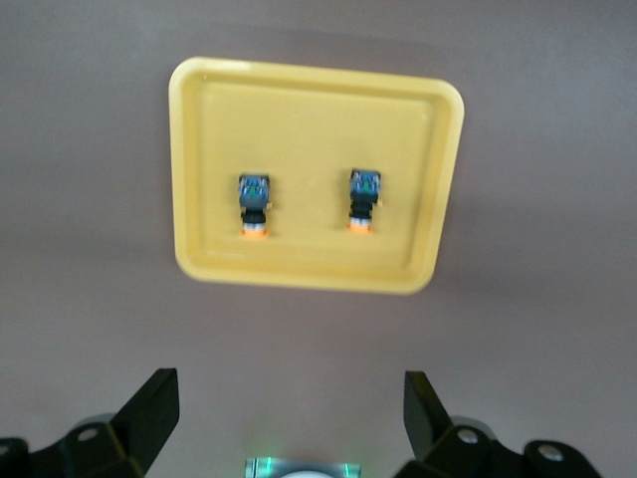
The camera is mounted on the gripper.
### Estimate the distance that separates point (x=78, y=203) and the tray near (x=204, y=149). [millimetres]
About 182 mm

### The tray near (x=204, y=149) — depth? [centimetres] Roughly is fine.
About 47 cm

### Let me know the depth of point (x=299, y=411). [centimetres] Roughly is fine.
About 61 cm

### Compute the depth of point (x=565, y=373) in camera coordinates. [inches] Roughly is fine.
About 23 in

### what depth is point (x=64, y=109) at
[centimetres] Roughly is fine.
About 45 cm

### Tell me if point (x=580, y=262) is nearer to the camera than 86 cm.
Yes

